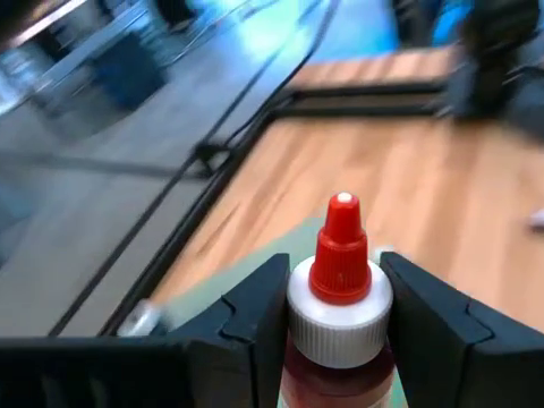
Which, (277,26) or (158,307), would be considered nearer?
(158,307)

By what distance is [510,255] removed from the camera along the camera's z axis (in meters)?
0.342

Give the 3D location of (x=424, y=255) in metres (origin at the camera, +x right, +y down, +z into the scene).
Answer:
(0.164, 0.056, 0.382)

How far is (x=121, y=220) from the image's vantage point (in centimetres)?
222.4

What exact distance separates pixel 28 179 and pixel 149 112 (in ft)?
3.615

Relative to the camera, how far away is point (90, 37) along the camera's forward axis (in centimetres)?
311.3

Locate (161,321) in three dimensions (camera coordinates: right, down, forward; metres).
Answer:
(-0.107, 0.115, 0.368)

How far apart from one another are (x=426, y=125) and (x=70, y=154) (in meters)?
3.247

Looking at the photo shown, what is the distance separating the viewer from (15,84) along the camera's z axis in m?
3.195

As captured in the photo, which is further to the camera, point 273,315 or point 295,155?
point 295,155

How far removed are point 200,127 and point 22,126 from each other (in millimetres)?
2611

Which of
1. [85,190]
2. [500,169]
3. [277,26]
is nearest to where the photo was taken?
[500,169]

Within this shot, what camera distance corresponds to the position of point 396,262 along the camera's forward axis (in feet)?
0.307

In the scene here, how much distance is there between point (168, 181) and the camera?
230.4 cm

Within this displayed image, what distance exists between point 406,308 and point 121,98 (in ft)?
11.106

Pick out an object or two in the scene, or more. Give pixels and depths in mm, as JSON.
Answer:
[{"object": "red-tipped bottle", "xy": [339, 272], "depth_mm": 83}]

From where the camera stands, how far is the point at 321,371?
8.9 cm

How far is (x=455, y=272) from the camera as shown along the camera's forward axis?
13.97 inches
